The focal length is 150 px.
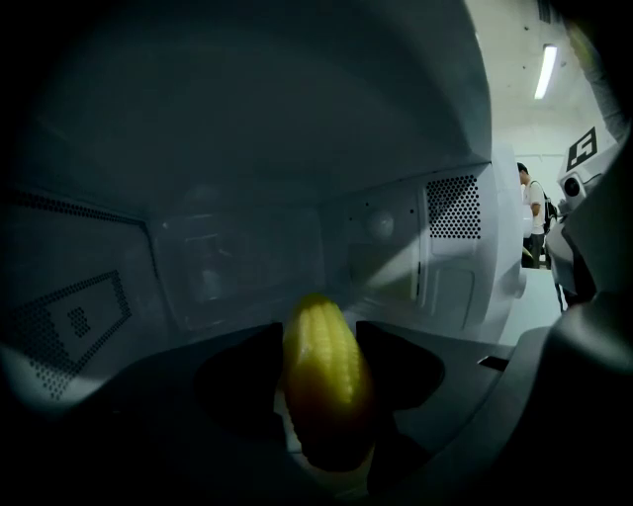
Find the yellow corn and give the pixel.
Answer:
(322, 381)

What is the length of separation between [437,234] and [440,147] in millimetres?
81

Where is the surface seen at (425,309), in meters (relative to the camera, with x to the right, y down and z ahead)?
(0.121, 0.066, 0.140)

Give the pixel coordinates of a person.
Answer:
[534,211]

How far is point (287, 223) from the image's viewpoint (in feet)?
0.825

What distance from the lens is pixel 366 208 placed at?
0.629ft

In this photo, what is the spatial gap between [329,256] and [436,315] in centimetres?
19.4

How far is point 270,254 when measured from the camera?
237 mm

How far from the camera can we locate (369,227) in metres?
0.194

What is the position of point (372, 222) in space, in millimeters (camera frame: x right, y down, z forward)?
(71, -38, 188)

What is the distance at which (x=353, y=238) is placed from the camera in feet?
0.725

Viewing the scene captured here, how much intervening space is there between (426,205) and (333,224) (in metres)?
0.152

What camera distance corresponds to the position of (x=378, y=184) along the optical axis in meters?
0.168

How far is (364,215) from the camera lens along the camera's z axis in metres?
0.197

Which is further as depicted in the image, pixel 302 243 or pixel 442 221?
pixel 302 243

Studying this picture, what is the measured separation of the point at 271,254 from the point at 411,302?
21.2 cm

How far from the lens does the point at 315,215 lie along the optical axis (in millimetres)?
284

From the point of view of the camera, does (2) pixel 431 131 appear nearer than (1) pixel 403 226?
Yes

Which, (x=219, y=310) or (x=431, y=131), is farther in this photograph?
(x=219, y=310)
